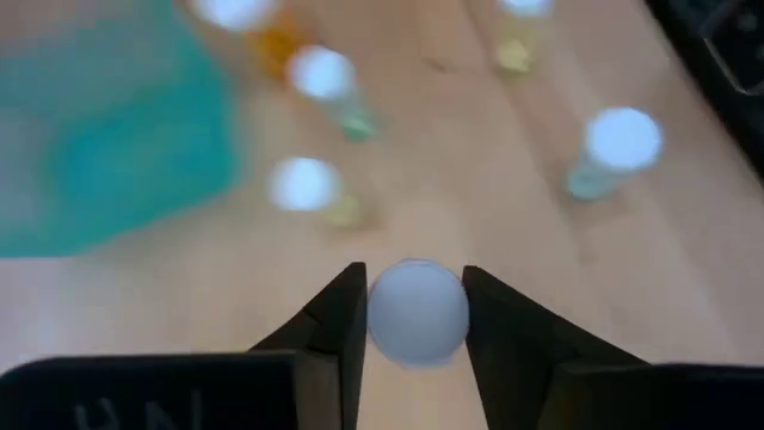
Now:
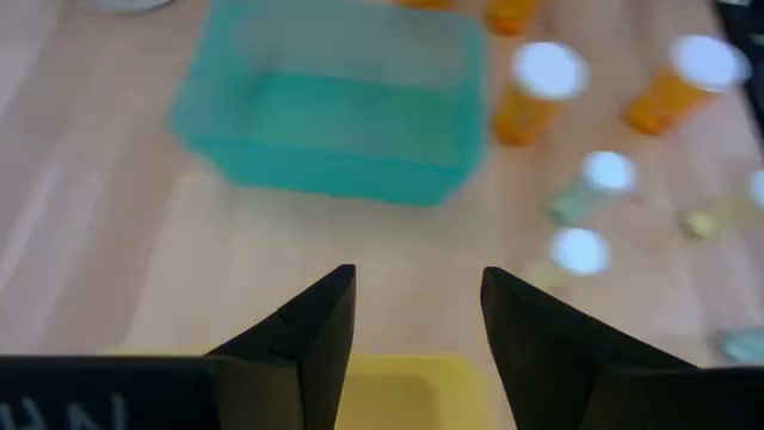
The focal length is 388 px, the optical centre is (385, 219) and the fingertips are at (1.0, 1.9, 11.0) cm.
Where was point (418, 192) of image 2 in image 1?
[203, 183]
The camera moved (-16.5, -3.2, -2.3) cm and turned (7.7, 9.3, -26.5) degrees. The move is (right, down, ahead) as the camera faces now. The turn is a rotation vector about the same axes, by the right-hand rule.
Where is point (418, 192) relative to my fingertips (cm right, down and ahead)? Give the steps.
In image 1: (203, 183)
Lens distortion: small
Without the rotation = (203, 183) rotated by (-7.7, -9.3, 26.5) degrees = (153, 135)
Disparity in x = 153 − 418 = -265 px
Pixels from centre = 153 − 385 = -232 px
Depth = (focal length × move right − pixels from centre × move ahead) / disparity = (388 × (-16.5) − (-232) × (-2.3)) / (-265) = (-6402 − 533.6) / (-265) = -6935.6 / (-265) = 26.2 cm
Right of the camera = (x − centre x) × depth / focal length = (418 − 385) × 26.2 / 388 = 2.2 cm
Down from the camera = (y − centre y) × depth / focal length = (192 − 219) × 26.2 / 388 = -1.8 cm
From the fingertips = (right, down, depth) − fingertips = (2.2, -1.8, 26.2) − (1.0, 1.9, 11.0) = (1.2, -3.7, 15.2) cm
Is that point where the fingertips would close? no
